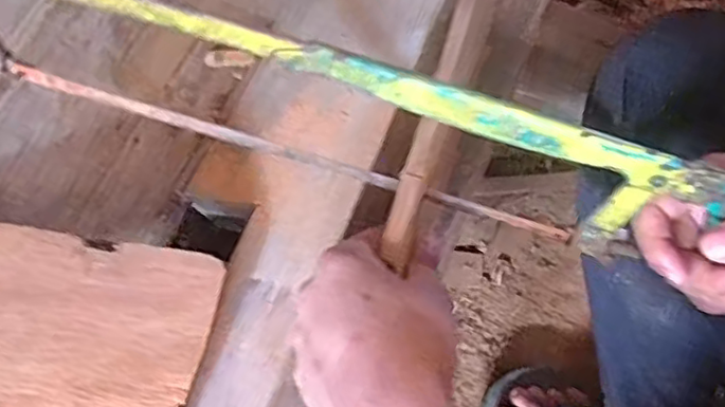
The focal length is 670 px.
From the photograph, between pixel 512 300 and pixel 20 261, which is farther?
pixel 512 300

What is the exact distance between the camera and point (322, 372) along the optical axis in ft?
0.992

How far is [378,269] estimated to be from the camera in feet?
1.052

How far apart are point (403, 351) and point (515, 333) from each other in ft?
1.548

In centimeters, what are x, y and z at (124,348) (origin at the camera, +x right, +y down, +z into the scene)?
(-12.5, 7.7, 37.3)

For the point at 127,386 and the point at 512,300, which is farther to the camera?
the point at 512,300

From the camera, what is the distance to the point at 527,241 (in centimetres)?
75.7

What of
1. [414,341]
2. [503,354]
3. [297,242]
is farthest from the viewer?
[503,354]

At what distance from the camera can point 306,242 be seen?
15.76 inches

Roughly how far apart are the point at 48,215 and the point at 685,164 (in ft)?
1.189

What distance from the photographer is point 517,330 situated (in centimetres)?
72.9

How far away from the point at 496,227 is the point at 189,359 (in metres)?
0.457

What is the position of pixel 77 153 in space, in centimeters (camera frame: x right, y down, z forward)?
(-17.5, -3.1, 44.0)

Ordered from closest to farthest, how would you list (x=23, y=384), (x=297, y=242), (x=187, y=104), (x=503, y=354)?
(x=23, y=384)
(x=297, y=242)
(x=187, y=104)
(x=503, y=354)

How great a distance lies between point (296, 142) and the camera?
1.495ft

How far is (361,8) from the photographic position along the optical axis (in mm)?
498

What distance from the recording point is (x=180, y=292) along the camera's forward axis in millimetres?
386

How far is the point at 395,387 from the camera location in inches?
10.83

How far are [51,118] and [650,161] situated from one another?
34.6cm

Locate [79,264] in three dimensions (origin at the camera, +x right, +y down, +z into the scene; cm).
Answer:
(-15.0, 3.3, 38.0)

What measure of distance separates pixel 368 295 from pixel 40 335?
17.9 cm

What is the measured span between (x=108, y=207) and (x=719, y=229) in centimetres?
36.1

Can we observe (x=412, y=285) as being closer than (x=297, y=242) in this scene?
Yes
